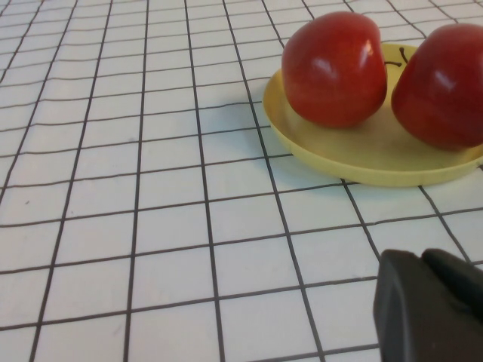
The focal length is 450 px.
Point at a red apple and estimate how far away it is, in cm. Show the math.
Location: (438, 92)
Edges: (437, 29), (437, 146)
Span in the image = 146 − 29 = 117 px
Real span ≈ 7.7 cm
Distance = focal length × real span ÷ span in the image = 450 × 7.7 ÷ 117 = 29.6 cm
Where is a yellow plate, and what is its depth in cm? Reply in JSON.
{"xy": [376, 152], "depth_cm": 33.4}
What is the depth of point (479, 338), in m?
0.076
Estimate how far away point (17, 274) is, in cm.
27.4
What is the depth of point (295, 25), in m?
0.511
